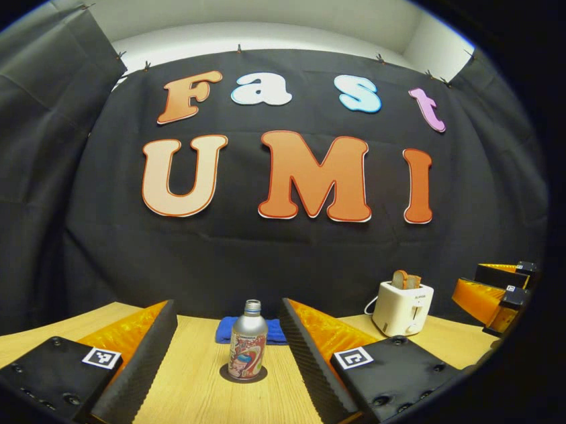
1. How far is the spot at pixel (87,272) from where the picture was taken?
Looks like 10.2 in.
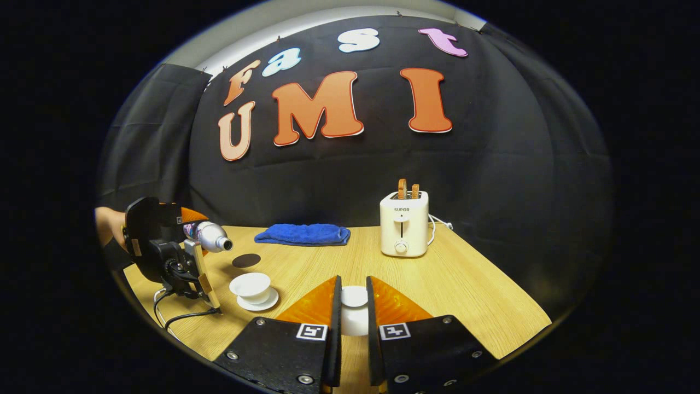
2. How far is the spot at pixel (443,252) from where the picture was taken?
Looks like 15.4 in.
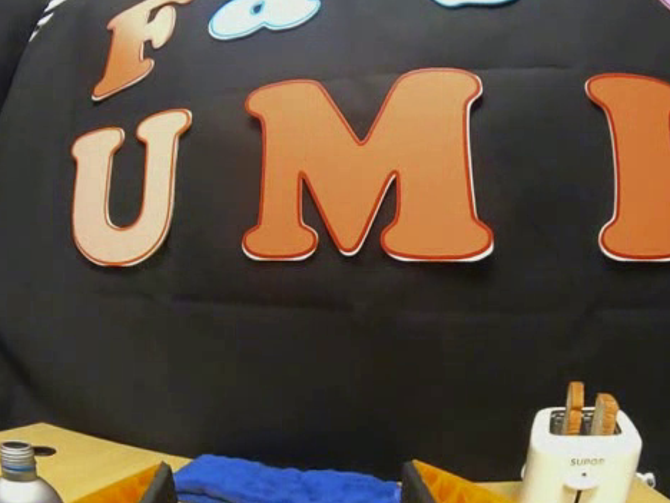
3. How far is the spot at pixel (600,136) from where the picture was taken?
Looks like 21.2 in.
